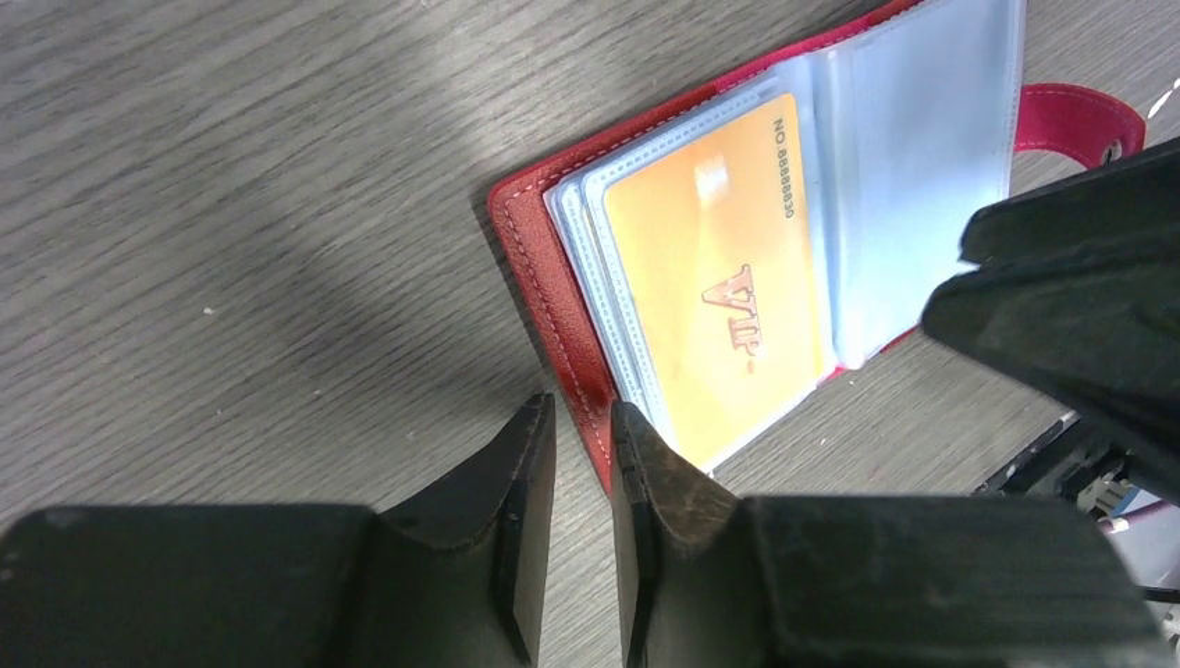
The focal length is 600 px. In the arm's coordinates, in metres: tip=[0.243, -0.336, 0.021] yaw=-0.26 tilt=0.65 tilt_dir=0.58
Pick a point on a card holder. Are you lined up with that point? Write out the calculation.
Card holder: pixel (878, 114)
Spot straight below the gripper: (575, 407)
Gap right in the picture ~ 0.079 m
Gap up in the picture ~ 0.068 m
Picture right, in the arm's axes = (cos(yaw), sin(yaw)) = (cos(-0.26), sin(-0.26)) = (0.966, -0.257)
Picture up, in the arm's axes = (-sin(yaw), cos(yaw)) = (0.257, 0.966)
Move = gap right * picture right + gap up * picture up = 0.079 * (0.966, -0.257) + 0.068 * (0.257, 0.966) = (0.094, 0.045) m
Target = tip + move = (0.243, -0.336) + (0.094, 0.045) = (0.337, -0.291) m
Length of the move = sqrt(0.094**2 + 0.045**2) = 0.104 m
Lined up (within 0.02 m)? 0.104 >= 0.02, so no
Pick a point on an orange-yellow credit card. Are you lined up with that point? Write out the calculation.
Orange-yellow credit card: pixel (706, 212)
Spot straight below the gripper: (575, 407)
Gap right in the picture ~ 0.030 m
Gap up in the picture ~ 0.047 m
Picture right, in the arm's axes = (cos(yaw), sin(yaw)) = (cos(-0.26), sin(-0.26)) = (0.966, -0.257)
Picture up, in the arm's axes = (-sin(yaw), cos(yaw)) = (0.257, 0.966)
Move = gap right * picture right + gap up * picture up = 0.030 * (0.966, -0.257) + 0.047 * (0.257, 0.966) = (0.041, 0.038) m
Target = tip + move = (0.243, -0.336) + (0.041, 0.038) = (0.284, -0.298) m
Length of the move = sqrt(0.041**2 + 0.038**2) = 0.056 m
Lined up (within 0.02 m)? 0.056 >= 0.02, so no
